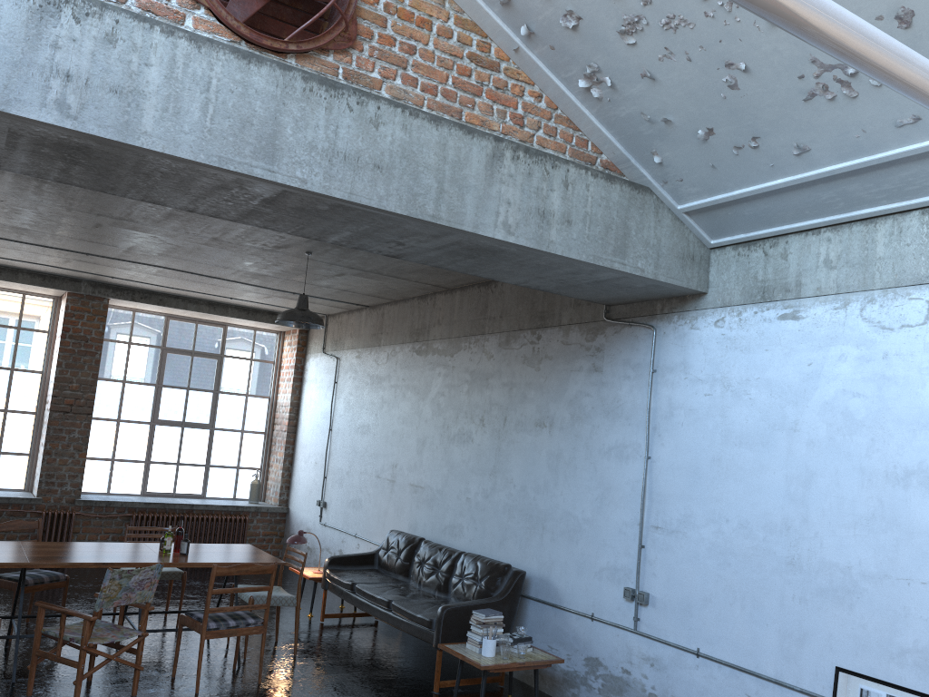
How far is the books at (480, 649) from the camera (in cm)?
660.8
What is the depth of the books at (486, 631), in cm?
664.1
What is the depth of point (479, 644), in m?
6.601
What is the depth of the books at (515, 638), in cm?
672.0
